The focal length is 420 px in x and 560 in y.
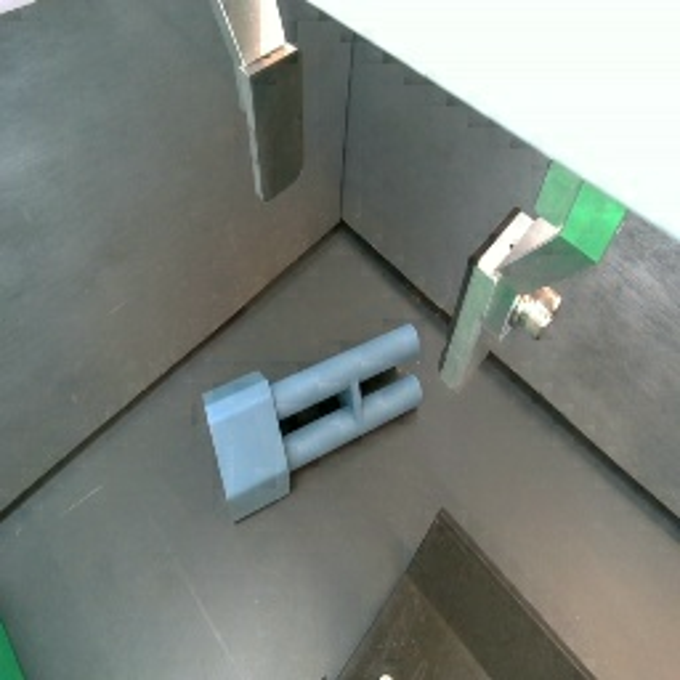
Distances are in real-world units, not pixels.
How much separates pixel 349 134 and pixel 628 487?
1.057 ft

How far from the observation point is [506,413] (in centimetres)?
32.1

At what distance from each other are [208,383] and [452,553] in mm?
203

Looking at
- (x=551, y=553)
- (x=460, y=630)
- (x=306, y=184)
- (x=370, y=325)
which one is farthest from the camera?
(x=306, y=184)

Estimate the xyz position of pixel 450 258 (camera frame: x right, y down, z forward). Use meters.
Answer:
(0.101, -0.054, 0.353)

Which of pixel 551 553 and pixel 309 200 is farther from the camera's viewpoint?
pixel 309 200

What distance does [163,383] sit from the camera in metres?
0.331

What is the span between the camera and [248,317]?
36.3 centimetres

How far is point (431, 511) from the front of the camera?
0.285 metres

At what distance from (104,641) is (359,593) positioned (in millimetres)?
155

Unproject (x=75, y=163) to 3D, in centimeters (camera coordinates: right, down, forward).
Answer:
(-18.1, -9.5, 29.1)

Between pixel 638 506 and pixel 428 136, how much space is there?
267 mm

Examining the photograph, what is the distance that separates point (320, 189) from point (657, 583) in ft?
1.114

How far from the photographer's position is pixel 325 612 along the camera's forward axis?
0.256 meters

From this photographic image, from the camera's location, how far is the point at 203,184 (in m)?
0.337

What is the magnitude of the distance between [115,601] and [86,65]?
27.5 centimetres

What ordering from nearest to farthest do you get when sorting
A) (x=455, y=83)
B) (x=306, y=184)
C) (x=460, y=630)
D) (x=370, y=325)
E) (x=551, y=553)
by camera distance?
(x=455, y=83) → (x=460, y=630) → (x=551, y=553) → (x=370, y=325) → (x=306, y=184)

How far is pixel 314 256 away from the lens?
397 millimetres

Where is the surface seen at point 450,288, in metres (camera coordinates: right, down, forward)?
(0.100, -0.035, 0.353)

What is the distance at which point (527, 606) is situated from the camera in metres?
0.224

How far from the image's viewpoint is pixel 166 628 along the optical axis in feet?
0.824

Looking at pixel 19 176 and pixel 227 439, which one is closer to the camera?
pixel 227 439

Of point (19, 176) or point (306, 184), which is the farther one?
point (306, 184)
